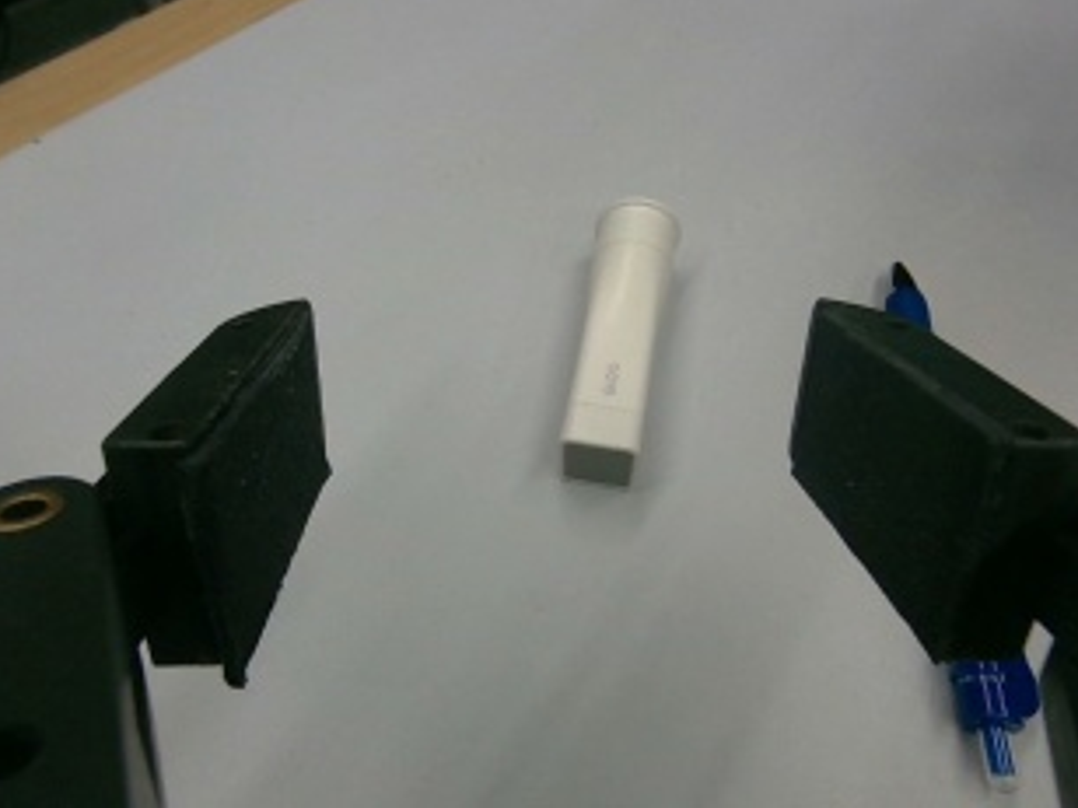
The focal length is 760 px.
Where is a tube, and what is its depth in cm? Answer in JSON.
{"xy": [621, 341], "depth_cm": 20.2}
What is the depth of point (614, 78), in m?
0.322
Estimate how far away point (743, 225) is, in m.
0.259
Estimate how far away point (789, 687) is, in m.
0.163
